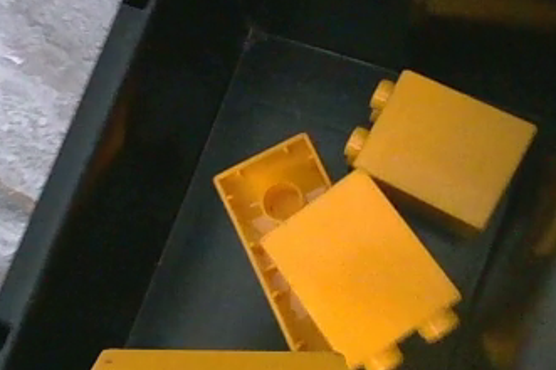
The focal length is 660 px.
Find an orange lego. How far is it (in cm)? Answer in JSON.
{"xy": [262, 190], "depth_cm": 20.2}
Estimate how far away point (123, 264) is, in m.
0.20
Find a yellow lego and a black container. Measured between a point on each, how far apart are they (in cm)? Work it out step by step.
Yellow lego: at (442, 148), depth: about 17.7 cm
Black container: at (271, 5), depth: about 20.3 cm
Difference across the image: about 6.2 cm
Depth difference = 20.3 - 17.7 = 2.6 cm
Distance = sqrt(difference across the image^2 + depth difference^2) = sqrt(6.2^2 + 2.6^2) = 6.7 cm
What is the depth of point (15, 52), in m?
0.26
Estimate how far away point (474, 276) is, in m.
0.20
